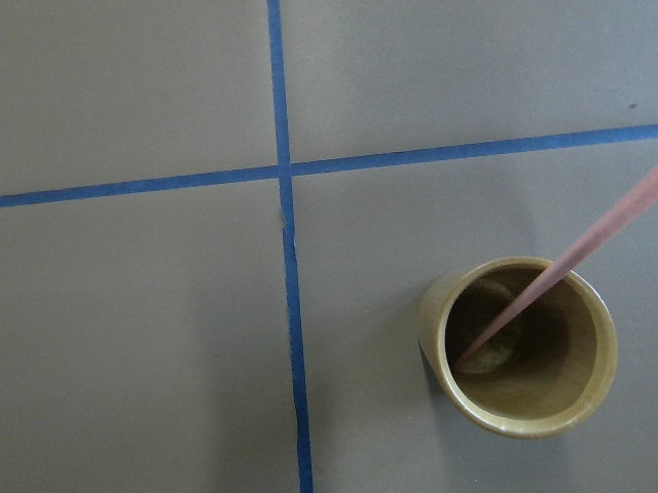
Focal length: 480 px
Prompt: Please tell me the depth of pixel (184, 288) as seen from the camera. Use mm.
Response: 375 millimeters

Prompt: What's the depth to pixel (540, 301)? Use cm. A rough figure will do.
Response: 29 centimeters

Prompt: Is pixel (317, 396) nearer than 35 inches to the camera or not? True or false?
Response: true

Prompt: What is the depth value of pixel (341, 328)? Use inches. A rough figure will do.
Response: 14 inches

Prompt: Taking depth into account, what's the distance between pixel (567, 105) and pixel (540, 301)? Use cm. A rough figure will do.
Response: 16 centimeters

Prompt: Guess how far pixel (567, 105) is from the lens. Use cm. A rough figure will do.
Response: 35 centimeters

